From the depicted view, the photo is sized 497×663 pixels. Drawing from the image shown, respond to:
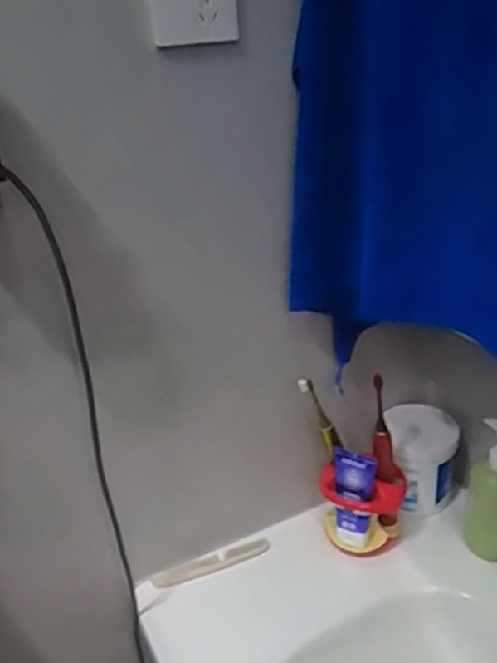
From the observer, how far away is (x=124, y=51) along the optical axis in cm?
61.0

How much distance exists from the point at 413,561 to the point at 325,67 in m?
0.626

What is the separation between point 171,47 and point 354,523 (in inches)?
23.75

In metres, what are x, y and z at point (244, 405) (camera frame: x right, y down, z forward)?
(-0.005, 0.099, 0.853)

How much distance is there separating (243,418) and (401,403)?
24.4cm

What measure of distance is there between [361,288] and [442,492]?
0.365 m

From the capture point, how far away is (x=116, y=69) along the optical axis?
2.015 ft

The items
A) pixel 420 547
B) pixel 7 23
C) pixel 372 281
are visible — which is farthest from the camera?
pixel 420 547

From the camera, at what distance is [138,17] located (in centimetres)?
59.8

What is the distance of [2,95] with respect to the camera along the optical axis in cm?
58.8

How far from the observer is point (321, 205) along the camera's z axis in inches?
27.63

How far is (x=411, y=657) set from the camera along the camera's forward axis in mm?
765

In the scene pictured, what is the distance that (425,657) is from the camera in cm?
77.0

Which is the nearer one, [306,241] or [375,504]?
[306,241]

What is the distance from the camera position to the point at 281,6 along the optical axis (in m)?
0.653

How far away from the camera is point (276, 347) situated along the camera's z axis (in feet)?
2.762

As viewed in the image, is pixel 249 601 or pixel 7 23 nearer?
pixel 7 23

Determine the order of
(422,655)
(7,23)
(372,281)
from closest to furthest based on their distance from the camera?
(7,23) < (372,281) < (422,655)

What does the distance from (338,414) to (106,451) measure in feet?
1.055

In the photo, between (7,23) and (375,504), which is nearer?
(7,23)

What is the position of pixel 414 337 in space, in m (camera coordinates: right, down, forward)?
(0.231, 0.009, 0.871)

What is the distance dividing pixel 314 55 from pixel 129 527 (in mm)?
600

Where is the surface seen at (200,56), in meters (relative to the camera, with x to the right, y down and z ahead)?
(-0.048, -0.275, 0.644)
